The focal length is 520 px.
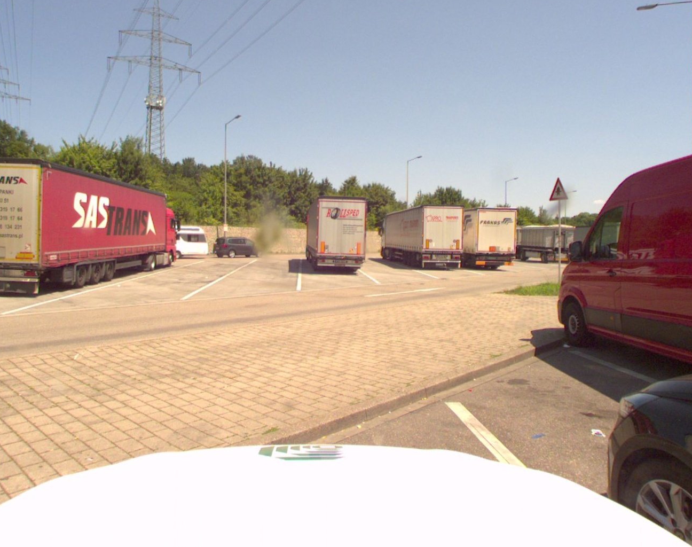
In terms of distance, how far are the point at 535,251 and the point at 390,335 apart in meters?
44.9

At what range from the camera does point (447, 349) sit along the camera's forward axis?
7455 mm

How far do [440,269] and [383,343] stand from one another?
26237mm

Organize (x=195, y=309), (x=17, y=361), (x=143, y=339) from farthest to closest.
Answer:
(x=195, y=309), (x=143, y=339), (x=17, y=361)

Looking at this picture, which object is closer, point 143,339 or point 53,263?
point 143,339

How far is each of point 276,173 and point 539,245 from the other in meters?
28.4

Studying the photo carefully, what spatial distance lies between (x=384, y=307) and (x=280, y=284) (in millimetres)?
9789

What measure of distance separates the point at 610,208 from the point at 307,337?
4.70m

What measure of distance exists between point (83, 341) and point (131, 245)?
49.7 feet

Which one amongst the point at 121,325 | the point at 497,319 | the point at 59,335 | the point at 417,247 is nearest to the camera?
the point at 59,335

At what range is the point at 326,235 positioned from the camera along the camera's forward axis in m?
26.7

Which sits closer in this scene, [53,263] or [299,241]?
[53,263]

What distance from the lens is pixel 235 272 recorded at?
26.3 meters

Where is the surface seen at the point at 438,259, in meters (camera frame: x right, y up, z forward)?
(5.53, 0.91, 32.92)

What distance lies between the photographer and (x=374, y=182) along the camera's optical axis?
241ft

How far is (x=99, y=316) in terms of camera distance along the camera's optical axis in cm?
1133

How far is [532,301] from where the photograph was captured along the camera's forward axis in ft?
45.0

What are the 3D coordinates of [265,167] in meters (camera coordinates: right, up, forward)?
(-9.21, 11.69, 56.76)

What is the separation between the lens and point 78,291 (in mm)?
16344

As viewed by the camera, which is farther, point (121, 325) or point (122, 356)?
point (121, 325)

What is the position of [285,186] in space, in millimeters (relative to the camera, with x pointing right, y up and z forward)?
(-7171, 9972, 59032)

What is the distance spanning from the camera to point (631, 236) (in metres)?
6.93

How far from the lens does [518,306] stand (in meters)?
12.8
